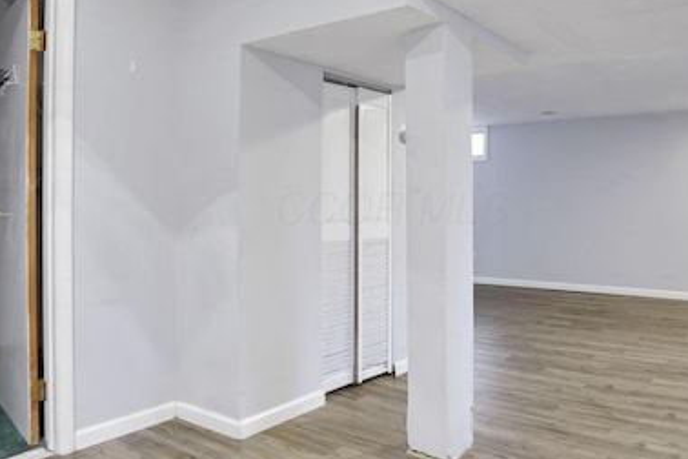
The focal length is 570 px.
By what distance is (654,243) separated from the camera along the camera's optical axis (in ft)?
22.9

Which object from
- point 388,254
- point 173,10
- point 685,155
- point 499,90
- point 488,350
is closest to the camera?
point 173,10

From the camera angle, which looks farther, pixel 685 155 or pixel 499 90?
pixel 685 155

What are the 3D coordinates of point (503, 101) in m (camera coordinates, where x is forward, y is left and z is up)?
(6.23, -1.79, 1.44)

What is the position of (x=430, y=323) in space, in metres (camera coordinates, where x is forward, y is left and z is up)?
(2.67, -0.41, -0.43)

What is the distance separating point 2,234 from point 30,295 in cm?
61

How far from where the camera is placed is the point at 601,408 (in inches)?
131

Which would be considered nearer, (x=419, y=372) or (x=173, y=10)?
(x=419, y=372)

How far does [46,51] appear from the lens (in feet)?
9.31

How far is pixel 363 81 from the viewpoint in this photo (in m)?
3.74

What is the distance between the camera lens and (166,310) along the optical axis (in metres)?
3.27

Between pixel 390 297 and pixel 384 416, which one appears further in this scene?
pixel 390 297

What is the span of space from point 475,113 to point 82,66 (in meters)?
5.31

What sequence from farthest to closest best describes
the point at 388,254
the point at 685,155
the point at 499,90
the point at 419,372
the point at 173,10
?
the point at 685,155, the point at 499,90, the point at 388,254, the point at 173,10, the point at 419,372

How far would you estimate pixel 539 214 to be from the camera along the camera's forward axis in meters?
7.88

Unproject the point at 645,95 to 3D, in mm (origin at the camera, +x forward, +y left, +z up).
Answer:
(5782, -3200, 1420)

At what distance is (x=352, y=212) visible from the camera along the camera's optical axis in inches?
148

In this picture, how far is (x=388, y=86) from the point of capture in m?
3.94

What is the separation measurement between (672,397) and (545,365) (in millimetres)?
940

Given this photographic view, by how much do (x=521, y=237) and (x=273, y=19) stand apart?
6133mm

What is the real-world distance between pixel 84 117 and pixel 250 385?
1570 millimetres

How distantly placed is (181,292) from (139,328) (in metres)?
0.28

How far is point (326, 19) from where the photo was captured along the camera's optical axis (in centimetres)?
258
